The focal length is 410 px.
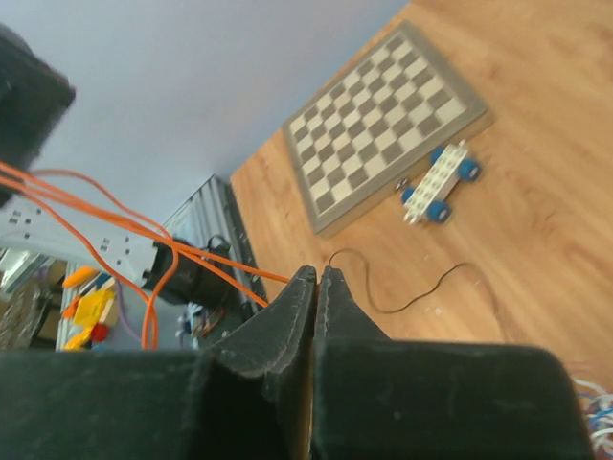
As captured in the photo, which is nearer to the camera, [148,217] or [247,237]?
[247,237]

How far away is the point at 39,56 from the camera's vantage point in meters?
0.67

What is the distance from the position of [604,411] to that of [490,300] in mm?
143

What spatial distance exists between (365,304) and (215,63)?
520 mm

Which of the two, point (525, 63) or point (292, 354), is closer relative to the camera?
point (292, 354)

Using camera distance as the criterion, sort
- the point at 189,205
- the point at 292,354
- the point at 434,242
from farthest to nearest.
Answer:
the point at 189,205 → the point at 434,242 → the point at 292,354

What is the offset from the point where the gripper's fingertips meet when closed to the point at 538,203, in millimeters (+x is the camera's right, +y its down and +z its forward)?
(251, -46, 284)

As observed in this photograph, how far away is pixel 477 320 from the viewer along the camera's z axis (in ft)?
1.39

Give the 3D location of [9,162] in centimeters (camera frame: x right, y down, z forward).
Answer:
(-12.0, -2.7, 17.3)

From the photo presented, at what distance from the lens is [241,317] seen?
25.99 inches

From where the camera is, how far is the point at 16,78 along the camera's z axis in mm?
201

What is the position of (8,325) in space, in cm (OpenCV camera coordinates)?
(-120.7, 38.6, 173.3)

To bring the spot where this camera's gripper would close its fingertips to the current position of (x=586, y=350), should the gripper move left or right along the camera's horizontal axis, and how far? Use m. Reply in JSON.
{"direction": "right", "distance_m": 0.248}

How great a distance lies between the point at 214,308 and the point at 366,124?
15.21 inches

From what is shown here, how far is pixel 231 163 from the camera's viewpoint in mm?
906

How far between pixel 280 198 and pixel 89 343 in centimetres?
53.8

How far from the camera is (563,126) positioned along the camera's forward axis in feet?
1.48

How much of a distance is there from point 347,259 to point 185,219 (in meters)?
0.47

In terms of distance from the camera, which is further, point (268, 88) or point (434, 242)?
point (268, 88)

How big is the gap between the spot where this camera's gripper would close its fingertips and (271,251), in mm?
542

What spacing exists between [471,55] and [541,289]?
370 millimetres

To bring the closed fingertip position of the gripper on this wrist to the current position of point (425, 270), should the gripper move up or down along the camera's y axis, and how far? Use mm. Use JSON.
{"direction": "down", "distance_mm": 32}

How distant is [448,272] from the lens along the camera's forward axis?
1.522 feet

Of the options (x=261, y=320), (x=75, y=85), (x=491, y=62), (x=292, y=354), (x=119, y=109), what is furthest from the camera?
(x=119, y=109)

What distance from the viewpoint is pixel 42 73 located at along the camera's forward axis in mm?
209

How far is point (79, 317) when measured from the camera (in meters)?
0.95

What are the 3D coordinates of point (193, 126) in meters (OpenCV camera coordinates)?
(-0.221, -0.206, 0.826)
